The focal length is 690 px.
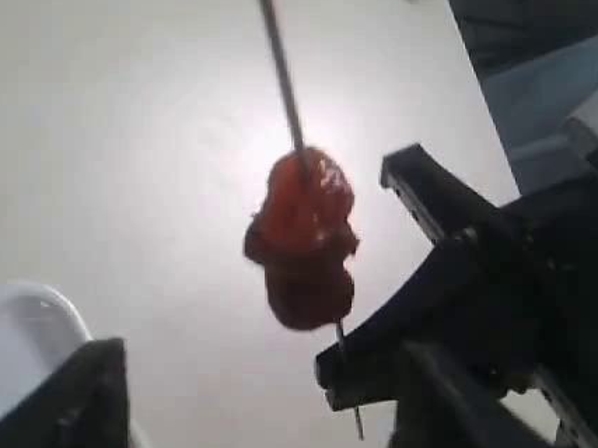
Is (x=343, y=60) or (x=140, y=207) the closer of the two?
(x=140, y=207)

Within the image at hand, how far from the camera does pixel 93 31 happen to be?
0.378 m

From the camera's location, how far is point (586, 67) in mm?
2383

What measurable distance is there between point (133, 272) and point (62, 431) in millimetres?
284

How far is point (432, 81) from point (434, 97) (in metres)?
0.018

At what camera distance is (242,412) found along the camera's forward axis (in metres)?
0.405

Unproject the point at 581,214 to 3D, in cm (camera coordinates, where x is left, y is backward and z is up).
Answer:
(-9.2, -23.1, 0.3)

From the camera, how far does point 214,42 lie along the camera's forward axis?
0.466 metres

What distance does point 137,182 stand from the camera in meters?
0.379

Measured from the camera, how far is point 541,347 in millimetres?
229

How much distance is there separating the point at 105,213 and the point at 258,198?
13.3 centimetres

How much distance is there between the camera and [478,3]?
9.762 ft

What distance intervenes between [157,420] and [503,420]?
0.947ft

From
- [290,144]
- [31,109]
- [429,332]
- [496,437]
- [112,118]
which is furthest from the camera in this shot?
[290,144]

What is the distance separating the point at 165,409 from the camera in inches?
14.13

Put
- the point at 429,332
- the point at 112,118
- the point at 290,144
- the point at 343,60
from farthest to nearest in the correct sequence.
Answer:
the point at 343,60, the point at 290,144, the point at 112,118, the point at 429,332

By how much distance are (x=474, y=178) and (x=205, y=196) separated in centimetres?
46.1

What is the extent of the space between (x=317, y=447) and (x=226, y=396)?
9.1 cm

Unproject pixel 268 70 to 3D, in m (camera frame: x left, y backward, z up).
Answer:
(0.023, -0.510, 0.114)

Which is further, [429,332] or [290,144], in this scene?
[290,144]

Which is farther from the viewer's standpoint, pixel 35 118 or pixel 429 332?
pixel 35 118

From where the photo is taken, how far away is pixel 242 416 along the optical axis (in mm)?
404

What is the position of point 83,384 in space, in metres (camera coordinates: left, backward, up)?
(0.030, -0.096, -0.022)
